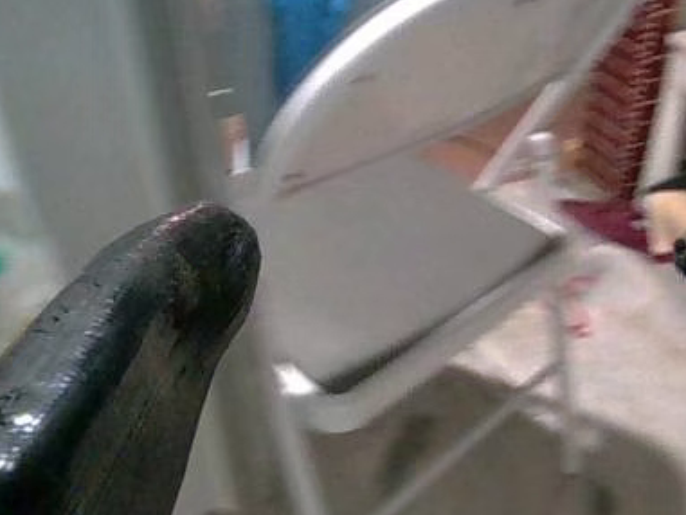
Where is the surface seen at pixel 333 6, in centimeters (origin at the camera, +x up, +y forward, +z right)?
(31.6, 88.8, -1.1)

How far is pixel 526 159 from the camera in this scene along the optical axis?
0.865 m

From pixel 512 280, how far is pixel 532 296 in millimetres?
41

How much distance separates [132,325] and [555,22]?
57.1 cm

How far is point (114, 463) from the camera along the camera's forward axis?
0.068 m

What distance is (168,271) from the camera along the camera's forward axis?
0.081m

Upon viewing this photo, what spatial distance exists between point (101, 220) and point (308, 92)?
15.9 centimetres

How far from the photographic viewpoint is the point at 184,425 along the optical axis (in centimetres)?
8.6

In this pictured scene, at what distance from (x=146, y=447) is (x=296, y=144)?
0.395 m

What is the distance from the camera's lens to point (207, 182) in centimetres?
49.6

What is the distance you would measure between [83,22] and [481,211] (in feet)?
1.794

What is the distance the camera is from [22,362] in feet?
0.217

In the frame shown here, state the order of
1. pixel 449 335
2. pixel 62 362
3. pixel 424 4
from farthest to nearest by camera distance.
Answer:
pixel 449 335 → pixel 424 4 → pixel 62 362

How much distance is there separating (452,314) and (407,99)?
28.4 cm

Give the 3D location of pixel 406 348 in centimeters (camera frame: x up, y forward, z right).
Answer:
(-8.8, 69.3, 6.2)

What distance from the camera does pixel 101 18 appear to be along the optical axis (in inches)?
16.59

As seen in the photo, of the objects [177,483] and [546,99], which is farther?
[546,99]

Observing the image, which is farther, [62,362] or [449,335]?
[449,335]

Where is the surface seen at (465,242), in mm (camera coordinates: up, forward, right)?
(17, 810, 141)

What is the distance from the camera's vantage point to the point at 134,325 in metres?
0.072

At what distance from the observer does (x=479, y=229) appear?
826 millimetres

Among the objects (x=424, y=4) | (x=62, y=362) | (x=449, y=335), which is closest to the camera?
(x=62, y=362)
